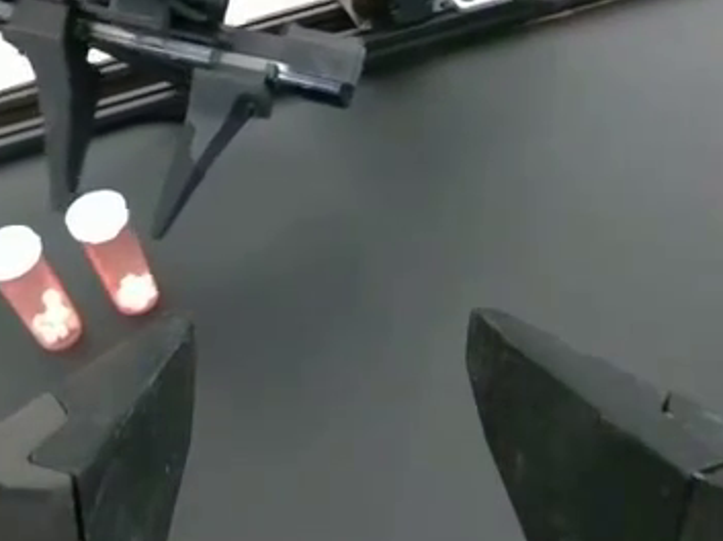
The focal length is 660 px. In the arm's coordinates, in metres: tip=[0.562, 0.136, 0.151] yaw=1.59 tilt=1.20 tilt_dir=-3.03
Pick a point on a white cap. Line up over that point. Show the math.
White cap: at (7, 255)
Going straight down, the gripper lands: below the image
Gap right in the image ≈ -0.145 m
Gap up in the image ≈ 0.129 m
Image right, in the arm's axes = (cos(yaw), sin(yaw)) = (cos(1.59), sin(1.59)) = (-0.019, 1.000)
Image up, in the arm's axes = (-sin(yaw), cos(yaw)) = (-1.000, -0.019)
Move = gap right · image right + gap up · image up = -0.145 · (-0.019, 1.000) + 0.129 · (-1.000, -0.019) = (-0.126, -0.147) m
Target = tip + move = (0.562, 0.136) + (-0.126, -0.147) = (0.436, -0.011) m
Length of the move = √((-0.126)² + (-0.147)²) = 0.194 m
Lined up already (within 0.02 m)? 0.194 ≥ 0.02, so no
